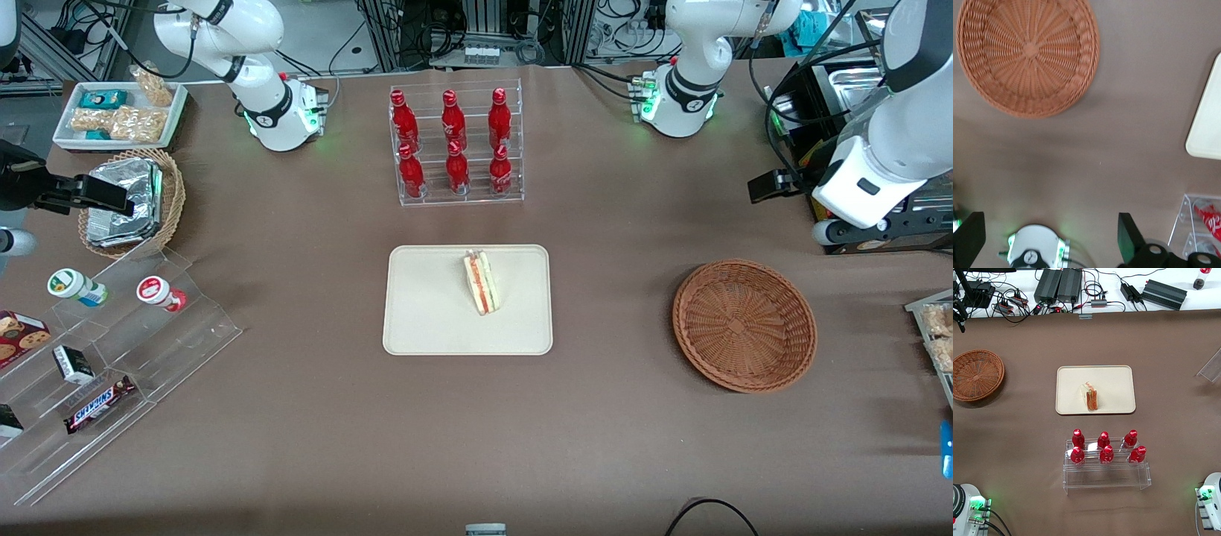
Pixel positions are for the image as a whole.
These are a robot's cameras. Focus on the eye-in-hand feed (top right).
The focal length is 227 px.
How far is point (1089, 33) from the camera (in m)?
0.46
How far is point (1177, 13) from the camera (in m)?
0.47
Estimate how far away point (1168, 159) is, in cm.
60.4
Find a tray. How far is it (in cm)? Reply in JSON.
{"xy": [1220, 105], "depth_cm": 53.5}
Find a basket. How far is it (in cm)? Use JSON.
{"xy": [1028, 55], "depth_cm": 50.9}
